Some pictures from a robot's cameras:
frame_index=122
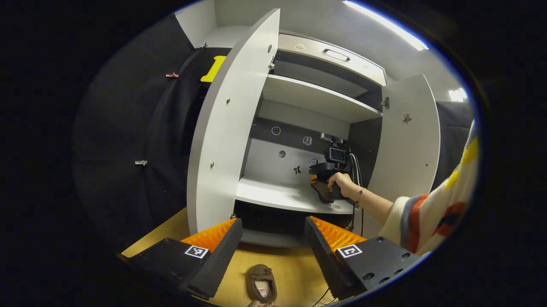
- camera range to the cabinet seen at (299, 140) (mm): 656
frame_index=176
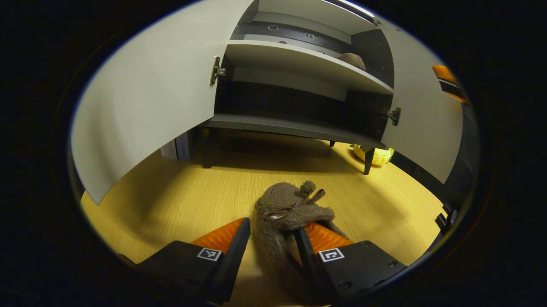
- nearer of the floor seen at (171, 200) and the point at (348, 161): floor seen at (171, 200)
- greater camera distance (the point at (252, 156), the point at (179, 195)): point at (252, 156)
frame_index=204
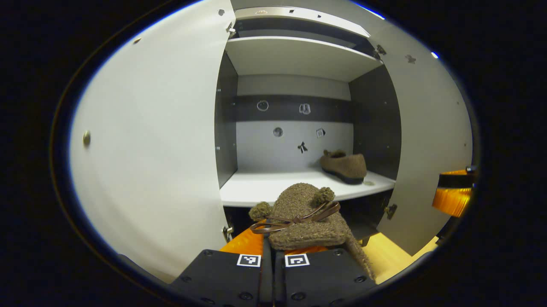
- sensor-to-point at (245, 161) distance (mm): 524
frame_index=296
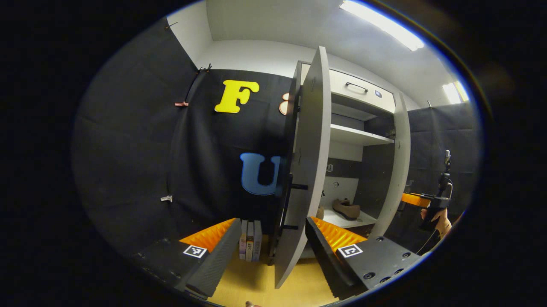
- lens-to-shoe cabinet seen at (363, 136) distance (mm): 504
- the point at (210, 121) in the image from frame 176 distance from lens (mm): 240
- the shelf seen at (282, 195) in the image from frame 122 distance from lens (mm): 495
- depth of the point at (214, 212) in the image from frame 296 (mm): 853
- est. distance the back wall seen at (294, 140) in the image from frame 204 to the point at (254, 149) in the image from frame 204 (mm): 157
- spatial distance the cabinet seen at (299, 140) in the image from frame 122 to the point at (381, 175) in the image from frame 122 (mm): 418
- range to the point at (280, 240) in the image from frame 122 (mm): 478
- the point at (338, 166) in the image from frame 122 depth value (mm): 433
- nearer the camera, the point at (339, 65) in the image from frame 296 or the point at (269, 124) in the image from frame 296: point at (269, 124) in the image from frame 296
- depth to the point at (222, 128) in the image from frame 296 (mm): 881
